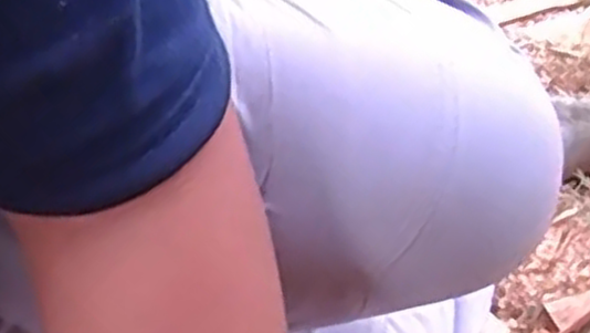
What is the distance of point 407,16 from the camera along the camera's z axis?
1.267 feet

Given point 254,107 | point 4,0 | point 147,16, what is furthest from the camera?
point 254,107

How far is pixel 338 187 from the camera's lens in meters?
0.358

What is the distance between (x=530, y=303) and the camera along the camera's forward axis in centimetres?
80.9

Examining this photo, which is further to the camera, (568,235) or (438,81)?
(568,235)

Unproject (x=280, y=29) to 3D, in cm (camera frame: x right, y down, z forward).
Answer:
(-0.6, -5.8, 36.7)

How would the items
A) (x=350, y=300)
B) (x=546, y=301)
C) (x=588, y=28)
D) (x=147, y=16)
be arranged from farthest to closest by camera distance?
(x=588, y=28)
(x=546, y=301)
(x=350, y=300)
(x=147, y=16)

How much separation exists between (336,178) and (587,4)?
0.801 m

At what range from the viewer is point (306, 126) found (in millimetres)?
356

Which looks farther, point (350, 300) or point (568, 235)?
point (568, 235)

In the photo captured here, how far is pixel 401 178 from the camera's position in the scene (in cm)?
35.9

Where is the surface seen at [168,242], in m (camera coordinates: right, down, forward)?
(-0.042, 0.026, 0.289)

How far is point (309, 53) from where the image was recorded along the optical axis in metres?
0.363

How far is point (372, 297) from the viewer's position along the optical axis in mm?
395

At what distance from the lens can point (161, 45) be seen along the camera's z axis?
275mm

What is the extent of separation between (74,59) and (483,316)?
59.1 centimetres

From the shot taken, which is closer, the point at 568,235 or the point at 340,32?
the point at 340,32

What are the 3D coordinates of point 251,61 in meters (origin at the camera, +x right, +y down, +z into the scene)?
(-0.018, -0.043, 0.358)

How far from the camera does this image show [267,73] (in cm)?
35.7

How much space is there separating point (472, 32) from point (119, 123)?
0.621 ft

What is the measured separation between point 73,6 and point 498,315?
0.649 meters

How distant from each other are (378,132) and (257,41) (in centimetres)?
6.3

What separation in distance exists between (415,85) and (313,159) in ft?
0.180
